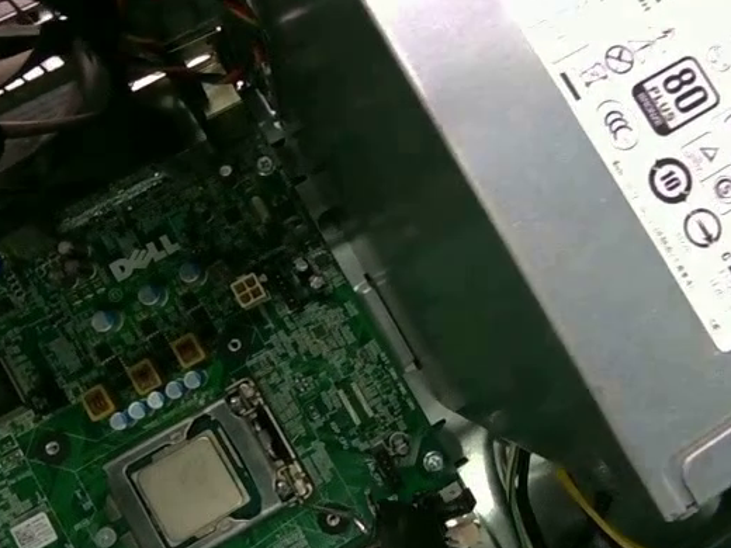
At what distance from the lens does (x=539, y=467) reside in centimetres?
22.2

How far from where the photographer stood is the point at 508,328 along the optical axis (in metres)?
0.096

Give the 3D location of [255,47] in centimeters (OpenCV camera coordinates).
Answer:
(-3.2, -6.6, 16.6)

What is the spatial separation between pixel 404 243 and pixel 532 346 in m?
0.055

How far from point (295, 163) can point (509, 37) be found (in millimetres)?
153

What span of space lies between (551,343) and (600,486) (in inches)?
1.24

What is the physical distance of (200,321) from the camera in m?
0.210

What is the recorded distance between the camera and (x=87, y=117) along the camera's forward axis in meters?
0.146

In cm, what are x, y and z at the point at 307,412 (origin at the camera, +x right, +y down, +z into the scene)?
(-2.2, 5.2, 20.9)

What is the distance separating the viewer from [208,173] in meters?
0.219

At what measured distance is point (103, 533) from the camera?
0.639ft

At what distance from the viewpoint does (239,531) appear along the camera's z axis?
0.200 m

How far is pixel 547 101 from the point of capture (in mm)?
81

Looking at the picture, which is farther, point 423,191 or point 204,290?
point 204,290

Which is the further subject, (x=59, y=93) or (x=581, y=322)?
(x=59, y=93)

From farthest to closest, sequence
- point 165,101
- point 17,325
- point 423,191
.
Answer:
point 17,325
point 165,101
point 423,191

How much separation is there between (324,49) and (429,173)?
0.132ft

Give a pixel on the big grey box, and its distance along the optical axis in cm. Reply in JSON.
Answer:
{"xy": [596, 163], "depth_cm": 8.0}
